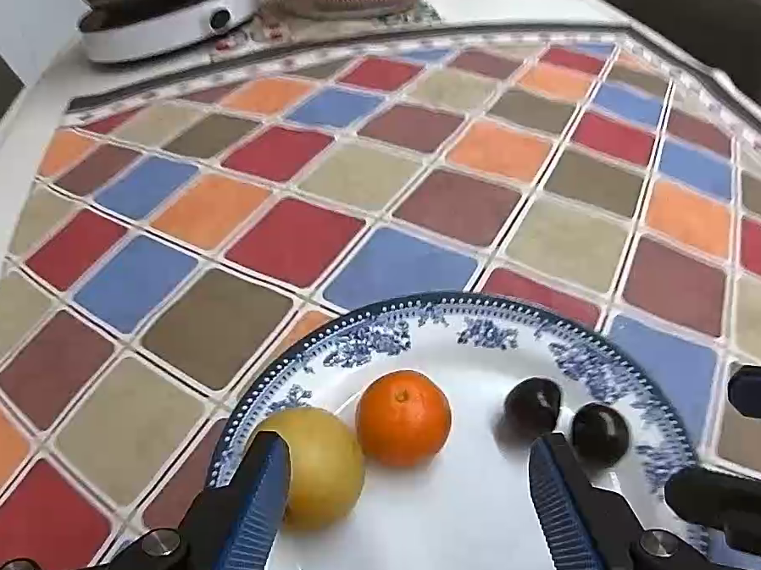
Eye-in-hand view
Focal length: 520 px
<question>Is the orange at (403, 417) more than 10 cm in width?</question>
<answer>no</answer>
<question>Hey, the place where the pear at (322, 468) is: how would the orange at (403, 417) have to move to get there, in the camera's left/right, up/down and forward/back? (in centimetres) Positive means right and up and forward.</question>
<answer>(-2.9, -1.5, -2.4)</answer>
